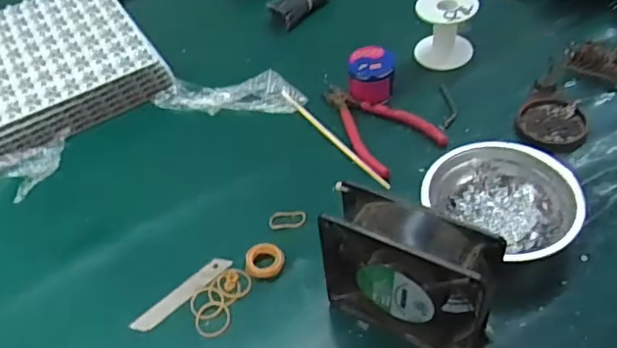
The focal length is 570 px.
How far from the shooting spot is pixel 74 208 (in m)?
0.57

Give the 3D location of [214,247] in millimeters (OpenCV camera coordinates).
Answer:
(-88, 69, 528)

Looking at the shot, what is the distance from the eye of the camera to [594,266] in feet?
1.59

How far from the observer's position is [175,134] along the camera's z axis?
0.63 m

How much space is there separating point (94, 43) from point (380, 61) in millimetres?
349

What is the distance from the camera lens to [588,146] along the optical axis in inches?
23.78

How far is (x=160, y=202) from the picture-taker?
1.864ft

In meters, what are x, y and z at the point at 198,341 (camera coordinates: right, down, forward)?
(-0.092, 0.140, 0.469)

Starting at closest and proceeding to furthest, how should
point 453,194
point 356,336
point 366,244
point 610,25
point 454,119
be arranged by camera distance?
point 366,244
point 356,336
point 453,194
point 454,119
point 610,25

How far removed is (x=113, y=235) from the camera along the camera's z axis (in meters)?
0.55

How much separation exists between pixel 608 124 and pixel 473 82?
0.15m

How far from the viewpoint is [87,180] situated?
1.945 ft

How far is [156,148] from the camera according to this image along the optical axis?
0.62 meters

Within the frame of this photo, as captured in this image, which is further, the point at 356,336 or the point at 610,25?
the point at 610,25

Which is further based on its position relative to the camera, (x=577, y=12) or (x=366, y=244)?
(x=577, y=12)

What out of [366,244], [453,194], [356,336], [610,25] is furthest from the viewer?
[610,25]

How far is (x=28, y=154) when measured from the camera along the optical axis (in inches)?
24.88

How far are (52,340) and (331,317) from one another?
0.791 ft

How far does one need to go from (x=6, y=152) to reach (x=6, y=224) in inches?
3.65

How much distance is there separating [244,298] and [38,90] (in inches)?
13.93

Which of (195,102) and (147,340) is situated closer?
(147,340)

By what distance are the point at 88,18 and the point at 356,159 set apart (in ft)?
1.34

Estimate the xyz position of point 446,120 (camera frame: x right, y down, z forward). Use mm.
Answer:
(147, -58, 619)
